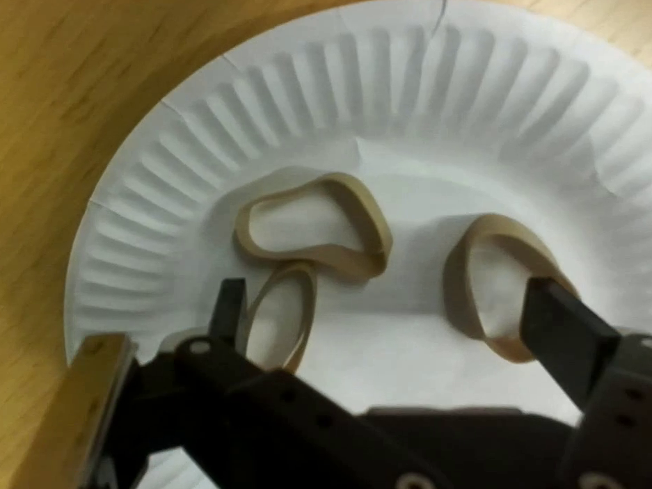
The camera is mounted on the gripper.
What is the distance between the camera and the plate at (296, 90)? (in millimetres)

151 mm.

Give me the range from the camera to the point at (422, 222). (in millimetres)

Approximately 170 mm.

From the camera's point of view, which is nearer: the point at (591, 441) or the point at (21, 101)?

That would be the point at (591, 441).

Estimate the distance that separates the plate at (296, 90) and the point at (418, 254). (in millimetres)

Close to 67 mm.

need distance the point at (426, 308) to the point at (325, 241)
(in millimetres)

Roughly 42 mm in a straight line.

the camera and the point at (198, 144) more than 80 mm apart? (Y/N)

Y

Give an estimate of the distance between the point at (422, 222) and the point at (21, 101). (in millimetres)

About 138 mm, straight-line.

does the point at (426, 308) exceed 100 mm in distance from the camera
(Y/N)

Y

